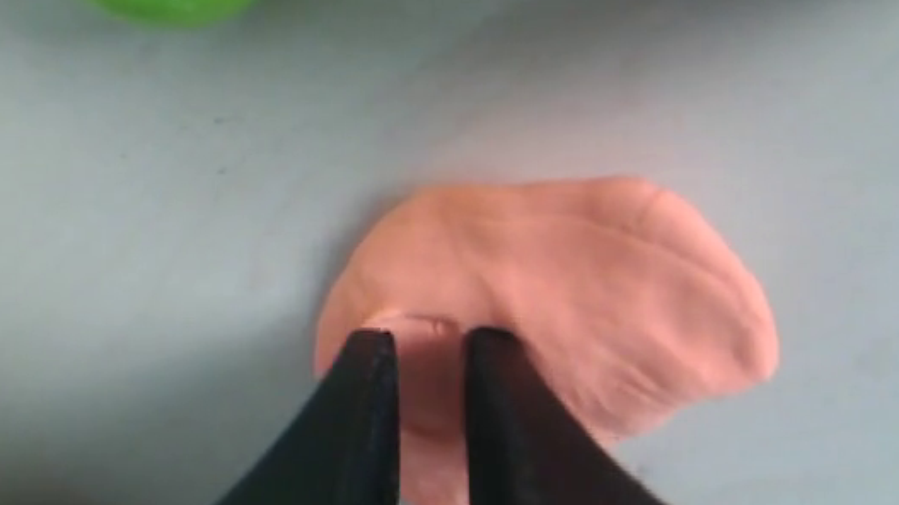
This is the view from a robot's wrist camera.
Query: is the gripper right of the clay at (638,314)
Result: No.
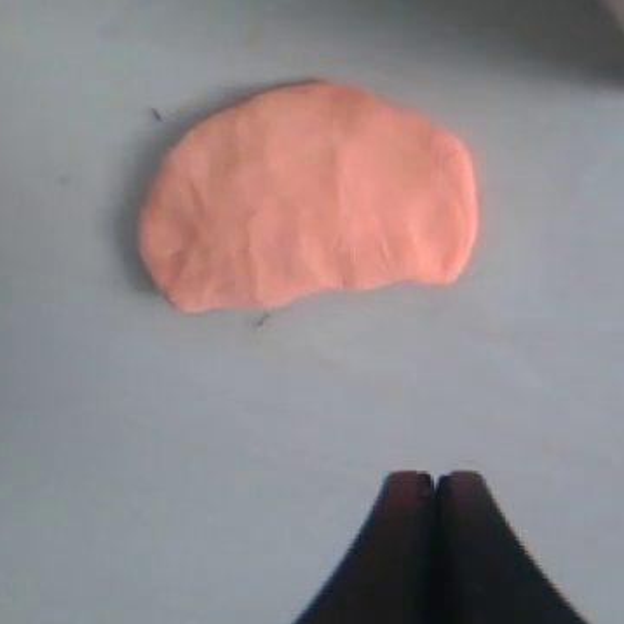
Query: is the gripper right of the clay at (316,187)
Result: Yes.
